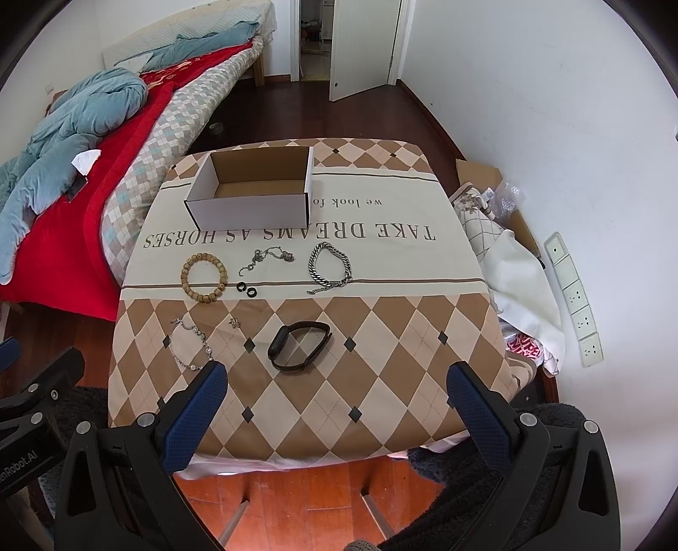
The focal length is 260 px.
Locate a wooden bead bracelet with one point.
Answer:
(205,277)

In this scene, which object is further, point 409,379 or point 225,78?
point 225,78

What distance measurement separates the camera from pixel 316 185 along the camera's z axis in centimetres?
43.3

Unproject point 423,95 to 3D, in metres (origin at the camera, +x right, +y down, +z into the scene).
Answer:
(0.630, -1.406, 1.449)

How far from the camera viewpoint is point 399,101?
164.6 centimetres

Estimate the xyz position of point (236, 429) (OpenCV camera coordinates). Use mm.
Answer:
(-115, 161, 250)

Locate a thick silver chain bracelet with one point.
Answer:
(331, 264)

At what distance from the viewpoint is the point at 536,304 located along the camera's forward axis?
61.8 cm

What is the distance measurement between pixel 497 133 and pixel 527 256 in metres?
0.60

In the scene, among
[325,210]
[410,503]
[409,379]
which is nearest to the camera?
[409,379]

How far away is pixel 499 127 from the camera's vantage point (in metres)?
0.82

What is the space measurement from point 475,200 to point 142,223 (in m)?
0.98

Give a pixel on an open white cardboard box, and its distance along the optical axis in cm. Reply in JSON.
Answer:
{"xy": [250, 208], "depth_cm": 33.6}

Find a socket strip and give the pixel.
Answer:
[571, 296]

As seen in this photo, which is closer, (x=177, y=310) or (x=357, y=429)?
(x=357, y=429)

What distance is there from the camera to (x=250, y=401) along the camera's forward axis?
0.27 m

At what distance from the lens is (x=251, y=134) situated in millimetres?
1277

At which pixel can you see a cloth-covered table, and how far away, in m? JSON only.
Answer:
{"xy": [381, 381], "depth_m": 0.289}

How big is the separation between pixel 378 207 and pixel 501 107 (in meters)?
0.98

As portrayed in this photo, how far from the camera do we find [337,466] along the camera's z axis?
597mm

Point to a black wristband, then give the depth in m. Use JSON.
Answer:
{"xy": [298, 346], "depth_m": 0.303}

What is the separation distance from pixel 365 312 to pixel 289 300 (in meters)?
0.10

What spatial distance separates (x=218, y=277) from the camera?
1.111 feet
